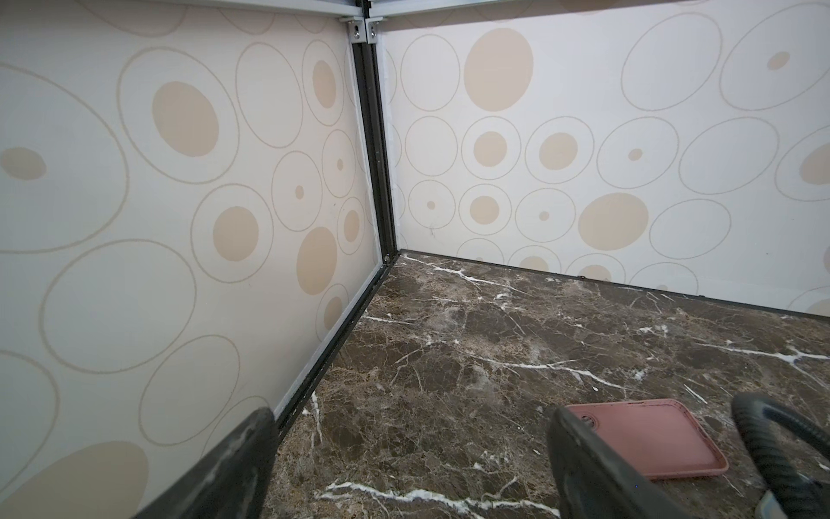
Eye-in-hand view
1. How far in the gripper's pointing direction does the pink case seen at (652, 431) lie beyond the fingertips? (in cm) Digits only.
15.0
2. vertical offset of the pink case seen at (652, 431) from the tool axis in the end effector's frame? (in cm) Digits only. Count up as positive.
-22.7
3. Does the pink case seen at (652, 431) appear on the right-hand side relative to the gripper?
Yes
